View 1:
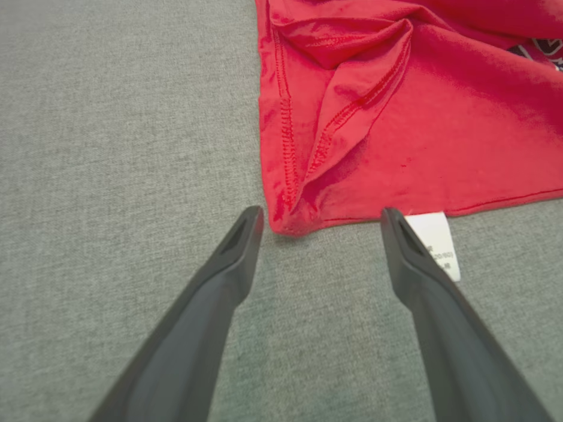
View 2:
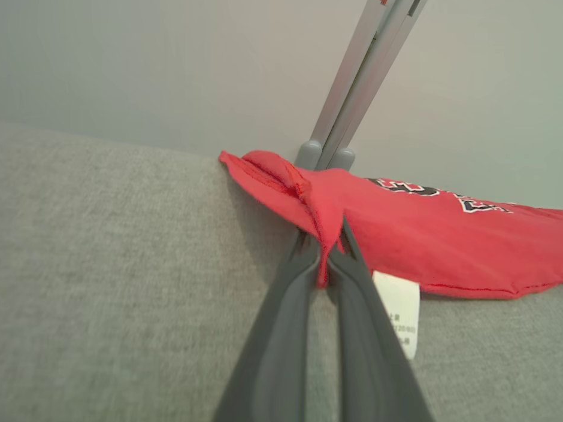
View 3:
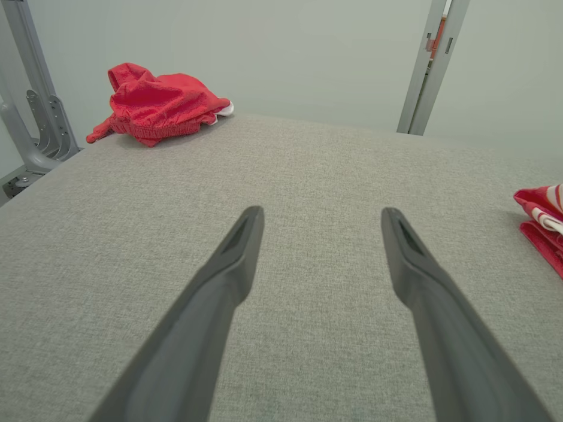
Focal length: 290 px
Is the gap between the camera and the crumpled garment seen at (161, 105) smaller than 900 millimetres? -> Yes
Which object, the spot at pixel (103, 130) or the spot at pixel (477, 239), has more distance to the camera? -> The spot at pixel (103, 130)
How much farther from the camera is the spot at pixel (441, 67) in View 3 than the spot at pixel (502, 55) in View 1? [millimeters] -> 501 millimetres
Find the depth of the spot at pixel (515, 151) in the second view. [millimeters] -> About 545 millimetres
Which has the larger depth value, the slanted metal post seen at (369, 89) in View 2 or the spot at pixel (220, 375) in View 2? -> The slanted metal post seen at (369, 89) in View 2
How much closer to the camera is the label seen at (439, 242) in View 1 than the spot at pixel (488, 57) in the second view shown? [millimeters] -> 284 millimetres
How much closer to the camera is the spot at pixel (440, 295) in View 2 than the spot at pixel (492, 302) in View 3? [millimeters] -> 49 millimetres
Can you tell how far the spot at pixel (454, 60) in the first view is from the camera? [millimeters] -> About 169 millimetres
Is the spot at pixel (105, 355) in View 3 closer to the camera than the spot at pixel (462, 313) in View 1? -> No
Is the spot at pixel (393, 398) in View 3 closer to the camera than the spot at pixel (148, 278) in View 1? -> No
